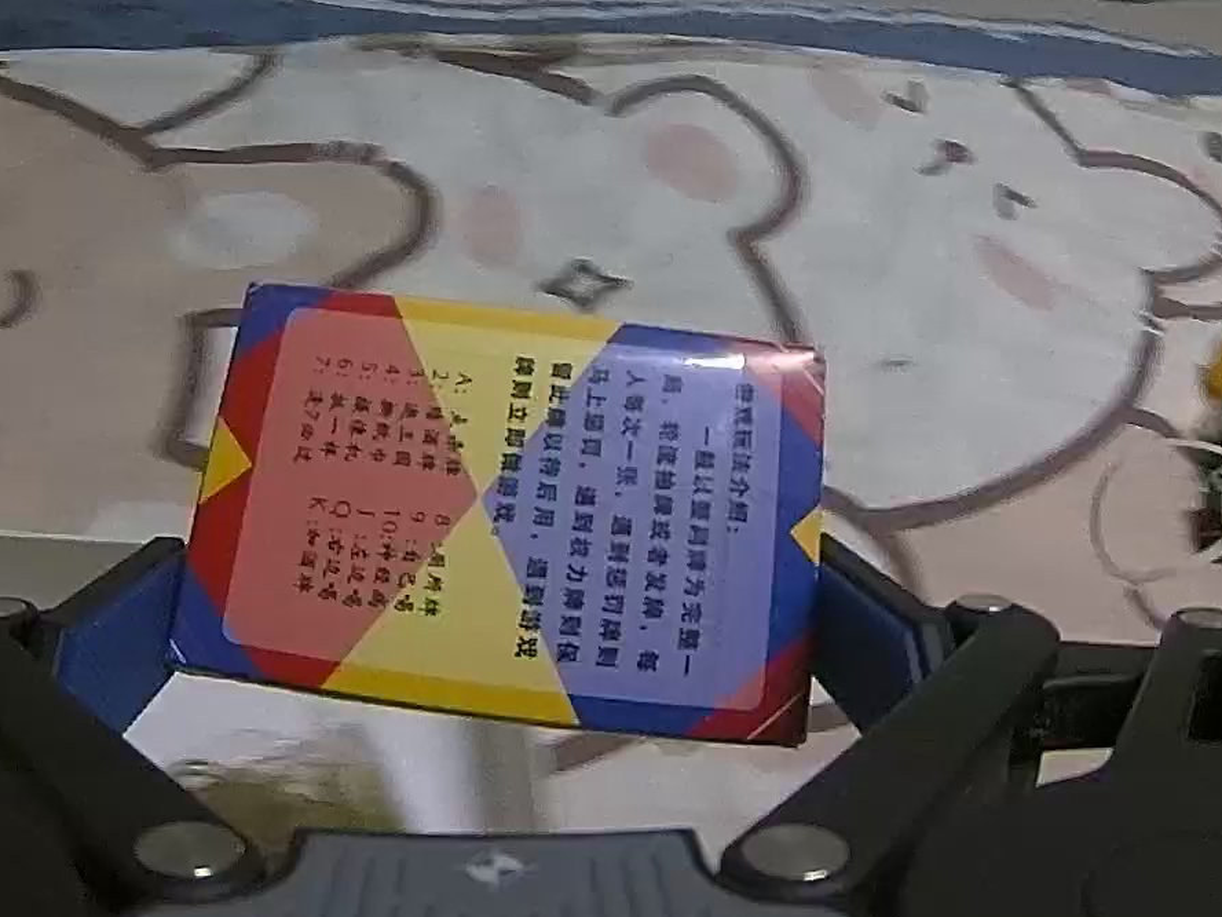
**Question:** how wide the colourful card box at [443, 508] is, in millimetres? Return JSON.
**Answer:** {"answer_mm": 56}

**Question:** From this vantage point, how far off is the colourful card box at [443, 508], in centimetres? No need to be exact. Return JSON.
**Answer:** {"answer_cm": 14}

